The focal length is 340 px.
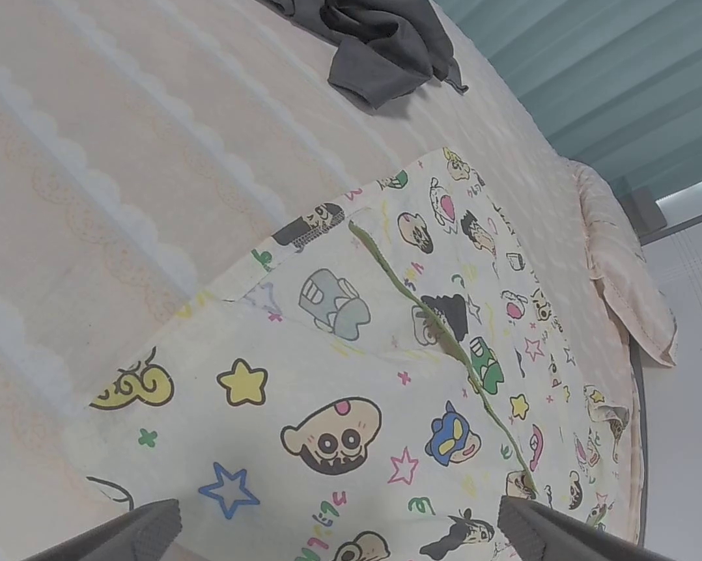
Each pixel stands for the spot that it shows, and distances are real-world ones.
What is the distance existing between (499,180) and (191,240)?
0.46 m

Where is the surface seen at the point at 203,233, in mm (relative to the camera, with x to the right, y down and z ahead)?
(-77, -26, 171)

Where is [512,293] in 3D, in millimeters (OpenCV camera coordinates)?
(184, 10, 365)

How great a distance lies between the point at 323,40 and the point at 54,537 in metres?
0.46

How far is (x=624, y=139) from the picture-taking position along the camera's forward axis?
1.21m

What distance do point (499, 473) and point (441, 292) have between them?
152 mm

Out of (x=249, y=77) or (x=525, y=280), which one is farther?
(x=525, y=280)

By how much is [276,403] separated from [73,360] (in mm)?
91

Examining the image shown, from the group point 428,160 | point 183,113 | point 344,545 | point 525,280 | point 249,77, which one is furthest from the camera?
point 525,280

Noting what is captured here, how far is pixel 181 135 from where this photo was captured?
0.19 m

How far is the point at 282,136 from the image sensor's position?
23.9 centimetres

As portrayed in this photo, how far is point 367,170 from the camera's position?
0.28 m

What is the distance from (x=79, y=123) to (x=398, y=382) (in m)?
0.23

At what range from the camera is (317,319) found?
0.636 ft

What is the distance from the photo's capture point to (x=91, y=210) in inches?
5.44

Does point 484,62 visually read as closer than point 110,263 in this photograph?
No

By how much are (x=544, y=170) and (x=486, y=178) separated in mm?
440

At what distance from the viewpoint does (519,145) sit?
2.233ft

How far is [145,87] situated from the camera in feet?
0.61

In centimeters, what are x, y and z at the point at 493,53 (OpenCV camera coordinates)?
(58.0, -95.3, 123.2)

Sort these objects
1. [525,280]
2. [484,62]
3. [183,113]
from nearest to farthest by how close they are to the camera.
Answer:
[183,113]
[525,280]
[484,62]

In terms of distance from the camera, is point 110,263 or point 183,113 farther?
point 183,113

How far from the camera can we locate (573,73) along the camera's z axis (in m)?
1.14
